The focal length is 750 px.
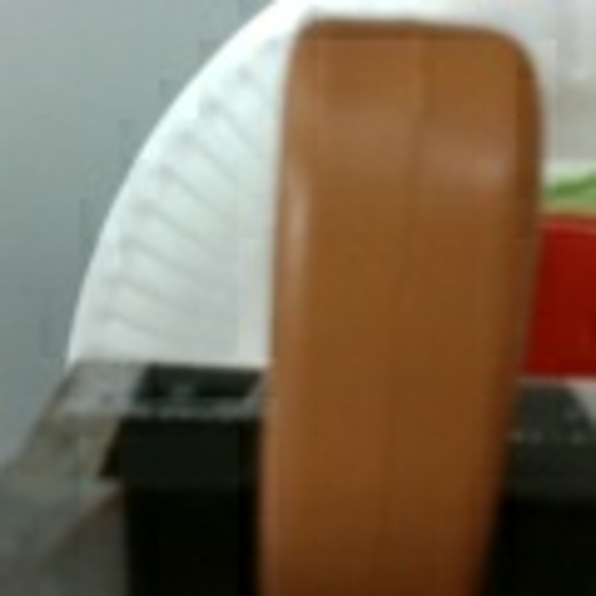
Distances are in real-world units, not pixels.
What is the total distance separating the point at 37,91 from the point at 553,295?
0.147 metres

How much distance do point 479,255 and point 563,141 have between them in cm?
9.9

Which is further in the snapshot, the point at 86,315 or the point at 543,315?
the point at 86,315

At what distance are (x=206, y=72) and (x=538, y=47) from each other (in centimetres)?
6.3

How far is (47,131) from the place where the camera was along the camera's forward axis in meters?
0.199

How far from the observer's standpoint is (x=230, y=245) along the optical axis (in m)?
0.161

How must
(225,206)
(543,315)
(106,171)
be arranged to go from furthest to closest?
(106,171) → (225,206) → (543,315)

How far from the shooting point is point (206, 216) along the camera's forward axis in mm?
159

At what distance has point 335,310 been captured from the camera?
0.139 feet

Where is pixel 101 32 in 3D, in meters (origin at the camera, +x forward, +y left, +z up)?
(0.189, 0.055, 0.072)

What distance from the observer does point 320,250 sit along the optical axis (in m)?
0.042

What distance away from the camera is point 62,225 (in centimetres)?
20.1

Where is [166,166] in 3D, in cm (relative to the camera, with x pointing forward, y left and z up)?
(15.8, 3.3, 3.2)

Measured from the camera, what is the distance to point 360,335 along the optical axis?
4.3 cm

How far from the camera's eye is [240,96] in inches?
5.81

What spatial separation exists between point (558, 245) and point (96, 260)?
102 millimetres

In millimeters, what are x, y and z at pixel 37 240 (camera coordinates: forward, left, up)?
(206, 77, 22)

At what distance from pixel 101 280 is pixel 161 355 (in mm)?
21

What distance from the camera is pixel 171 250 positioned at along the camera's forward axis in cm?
16.4

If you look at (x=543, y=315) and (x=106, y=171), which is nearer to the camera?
(x=543, y=315)

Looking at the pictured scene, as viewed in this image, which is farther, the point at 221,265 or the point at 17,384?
the point at 17,384

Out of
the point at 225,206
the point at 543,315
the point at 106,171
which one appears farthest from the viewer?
the point at 106,171
